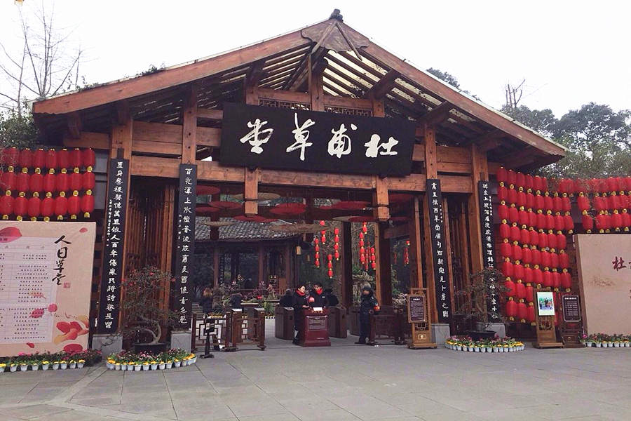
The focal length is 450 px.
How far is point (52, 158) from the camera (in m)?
8.531
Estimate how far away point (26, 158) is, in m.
8.383
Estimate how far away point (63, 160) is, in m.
8.555
